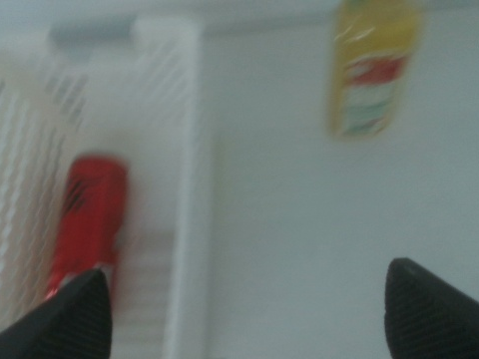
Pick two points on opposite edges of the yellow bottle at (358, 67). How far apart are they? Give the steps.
Actual size: about 5.2 cm
Opposite edges: (333, 66), (403, 70)
Size in the image = sqrt((403 - 333)^2 + (70 - 66)^2) = 70 px
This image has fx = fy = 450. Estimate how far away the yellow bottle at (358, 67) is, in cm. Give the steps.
Distance = focal length * actual size / size in the image = 450 * 5.2 / 70 = 33.4 cm
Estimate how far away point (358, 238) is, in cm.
41.2
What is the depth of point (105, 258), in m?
0.396
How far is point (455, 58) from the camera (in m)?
0.470
